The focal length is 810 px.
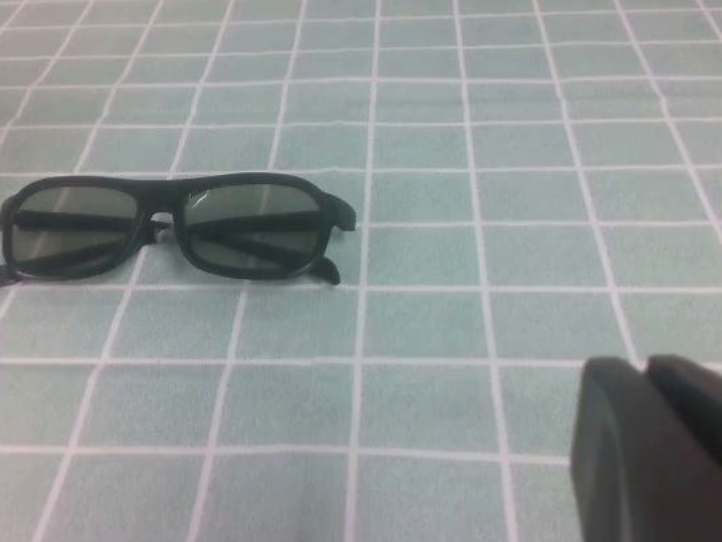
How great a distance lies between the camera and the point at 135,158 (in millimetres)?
411

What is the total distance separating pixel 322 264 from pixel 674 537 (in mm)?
288

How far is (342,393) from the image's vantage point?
0.291 metres

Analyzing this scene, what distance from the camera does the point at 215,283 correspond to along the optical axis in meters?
0.336

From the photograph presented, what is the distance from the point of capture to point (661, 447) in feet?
0.257

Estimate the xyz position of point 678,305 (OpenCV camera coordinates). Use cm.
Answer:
(12.2, 1.3, 31.8)

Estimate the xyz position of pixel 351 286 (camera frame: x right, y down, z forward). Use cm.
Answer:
(-0.4, 0.6, 33.2)

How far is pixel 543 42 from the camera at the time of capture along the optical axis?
482 millimetres

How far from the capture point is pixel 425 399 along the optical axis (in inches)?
11.33

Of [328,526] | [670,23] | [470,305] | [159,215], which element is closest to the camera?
[328,526]

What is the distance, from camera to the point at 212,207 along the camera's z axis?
36.3cm

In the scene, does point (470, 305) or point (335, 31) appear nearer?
point (470, 305)

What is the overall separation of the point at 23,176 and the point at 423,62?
0.228 meters

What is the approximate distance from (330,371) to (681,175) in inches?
7.67

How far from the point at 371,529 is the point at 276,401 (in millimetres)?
60

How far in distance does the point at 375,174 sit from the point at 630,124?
0.433 ft

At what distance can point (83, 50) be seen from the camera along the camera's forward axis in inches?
19.73

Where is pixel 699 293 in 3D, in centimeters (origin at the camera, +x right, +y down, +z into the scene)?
(13.2, 0.9, 32.2)

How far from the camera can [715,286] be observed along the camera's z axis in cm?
32.5

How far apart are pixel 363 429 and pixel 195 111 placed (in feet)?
0.767

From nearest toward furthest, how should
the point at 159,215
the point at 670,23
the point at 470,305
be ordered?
the point at 470,305 → the point at 159,215 → the point at 670,23

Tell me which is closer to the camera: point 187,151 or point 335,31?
point 187,151

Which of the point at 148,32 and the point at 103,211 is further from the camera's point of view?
the point at 148,32
